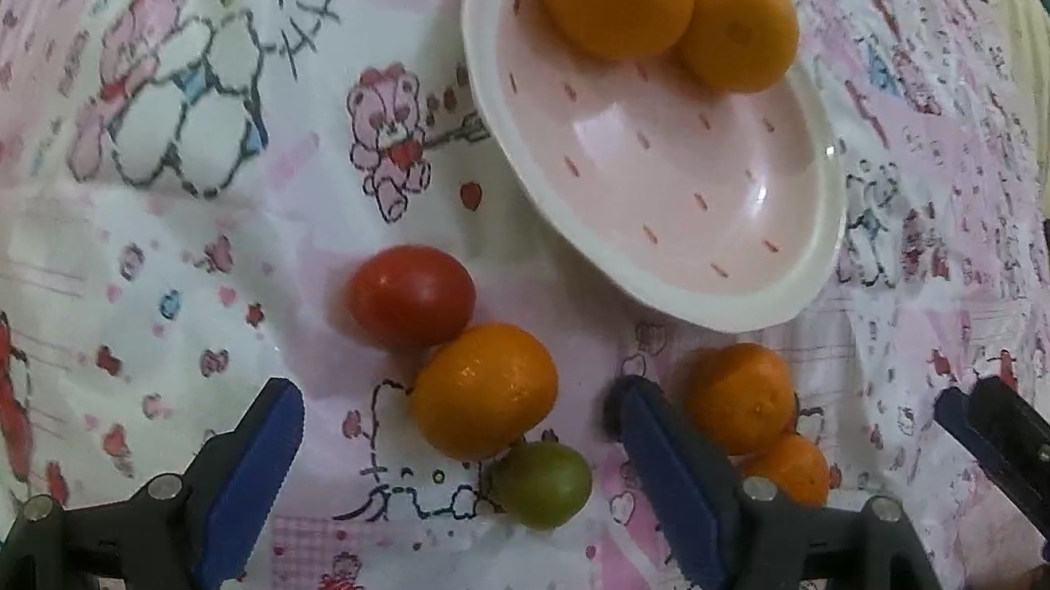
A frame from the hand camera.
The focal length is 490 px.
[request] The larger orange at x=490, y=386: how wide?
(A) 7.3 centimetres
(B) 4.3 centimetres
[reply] B
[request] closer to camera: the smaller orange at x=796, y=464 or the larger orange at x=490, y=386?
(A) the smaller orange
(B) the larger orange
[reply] B
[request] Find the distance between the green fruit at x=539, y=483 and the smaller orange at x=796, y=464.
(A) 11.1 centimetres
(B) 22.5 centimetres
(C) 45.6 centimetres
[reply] A
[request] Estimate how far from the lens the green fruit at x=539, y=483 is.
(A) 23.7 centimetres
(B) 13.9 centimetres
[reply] B
